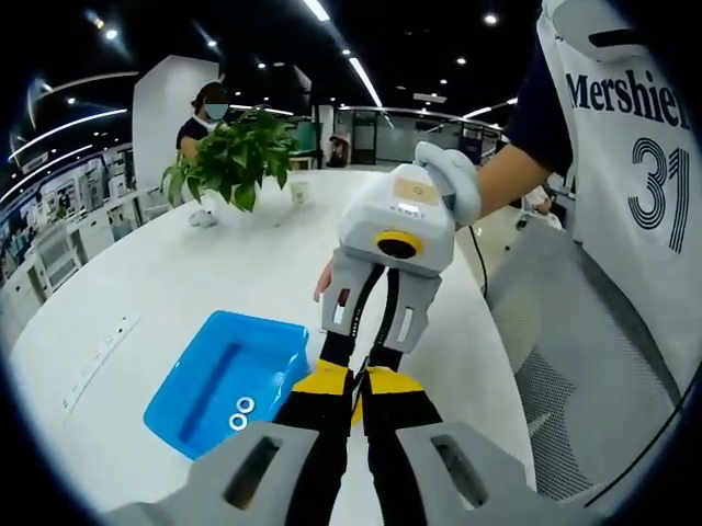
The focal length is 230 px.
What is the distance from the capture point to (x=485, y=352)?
254 millimetres

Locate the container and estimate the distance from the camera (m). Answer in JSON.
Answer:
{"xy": [239, 412], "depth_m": 0.177}

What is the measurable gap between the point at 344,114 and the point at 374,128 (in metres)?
0.93

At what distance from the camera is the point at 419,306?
16.6 centimetres

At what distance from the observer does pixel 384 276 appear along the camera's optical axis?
16.06 inches

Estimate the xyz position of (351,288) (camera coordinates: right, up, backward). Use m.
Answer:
(-0.002, -0.018, -0.172)

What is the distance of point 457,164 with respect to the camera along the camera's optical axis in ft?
0.43

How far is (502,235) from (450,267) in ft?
9.90

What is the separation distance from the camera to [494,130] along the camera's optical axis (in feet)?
15.45

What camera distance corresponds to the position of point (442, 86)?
146.20 inches

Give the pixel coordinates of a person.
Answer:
(210, 110)

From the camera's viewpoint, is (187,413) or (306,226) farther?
(306,226)

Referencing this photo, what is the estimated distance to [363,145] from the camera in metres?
5.75

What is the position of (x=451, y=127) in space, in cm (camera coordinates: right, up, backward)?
(264.2, 372.5, -511.6)

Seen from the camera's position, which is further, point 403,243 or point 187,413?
point 187,413

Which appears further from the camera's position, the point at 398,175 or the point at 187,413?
the point at 187,413

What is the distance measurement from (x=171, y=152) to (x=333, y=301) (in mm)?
3378

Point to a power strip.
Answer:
(97, 357)

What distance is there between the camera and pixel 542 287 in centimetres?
25.5

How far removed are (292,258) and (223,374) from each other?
0.28 metres

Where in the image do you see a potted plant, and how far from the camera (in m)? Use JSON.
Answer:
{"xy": [236, 159], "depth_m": 0.427}
